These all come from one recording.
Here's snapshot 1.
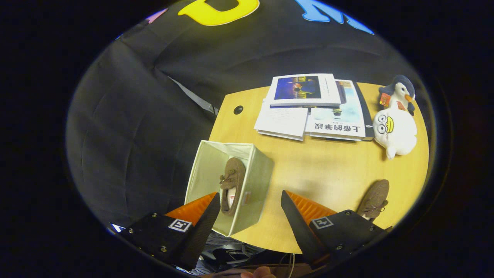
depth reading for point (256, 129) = 42.7 cm
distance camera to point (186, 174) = 86.3 cm
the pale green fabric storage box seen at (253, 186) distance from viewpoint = 28.8 cm
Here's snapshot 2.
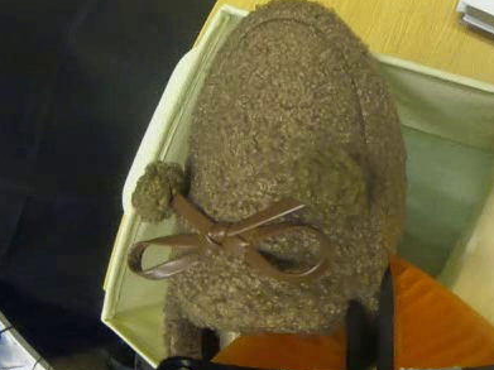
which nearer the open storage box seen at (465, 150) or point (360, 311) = Point (360, 311)
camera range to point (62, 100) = 74.0 cm
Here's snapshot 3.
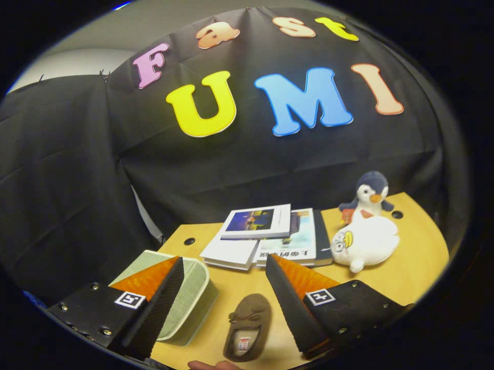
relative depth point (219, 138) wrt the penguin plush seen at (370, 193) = 32.6 cm
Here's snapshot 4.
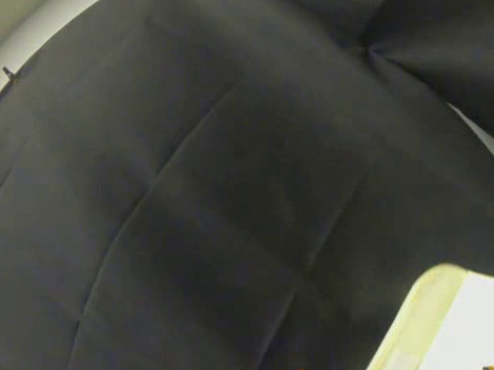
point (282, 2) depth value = 73.7 cm
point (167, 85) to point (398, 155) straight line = 53.7 cm
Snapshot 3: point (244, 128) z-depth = 66.7 cm
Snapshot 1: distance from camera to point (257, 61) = 47.4 cm
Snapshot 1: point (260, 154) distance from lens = 30.9 cm
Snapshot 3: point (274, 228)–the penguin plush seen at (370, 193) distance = 31.3 cm
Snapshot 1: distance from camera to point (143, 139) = 58.0 cm
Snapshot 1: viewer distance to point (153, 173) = 64.0 cm
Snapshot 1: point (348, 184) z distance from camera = 27.3 cm
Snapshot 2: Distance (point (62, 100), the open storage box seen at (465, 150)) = 70.8 cm
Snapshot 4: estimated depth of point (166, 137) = 70.6 cm
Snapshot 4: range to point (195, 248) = 64.9 cm
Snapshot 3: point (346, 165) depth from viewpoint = 63.0 cm
